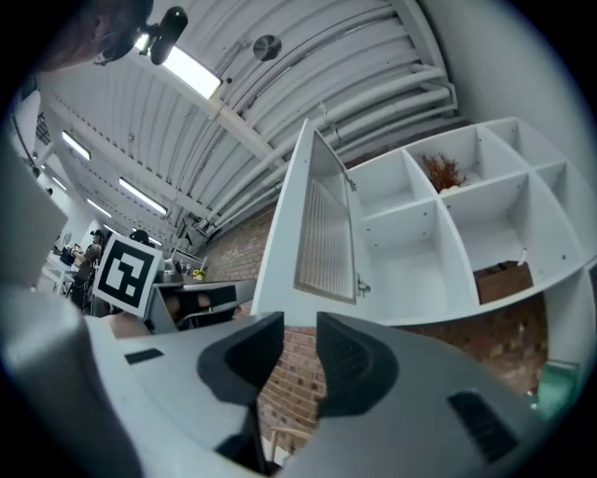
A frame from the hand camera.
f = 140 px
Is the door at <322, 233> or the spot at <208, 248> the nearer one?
the door at <322, 233>
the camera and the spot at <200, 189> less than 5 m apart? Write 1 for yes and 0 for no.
1
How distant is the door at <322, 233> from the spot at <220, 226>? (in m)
2.552 m
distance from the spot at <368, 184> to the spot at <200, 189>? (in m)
2.698 m
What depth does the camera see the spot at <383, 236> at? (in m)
0.497 m
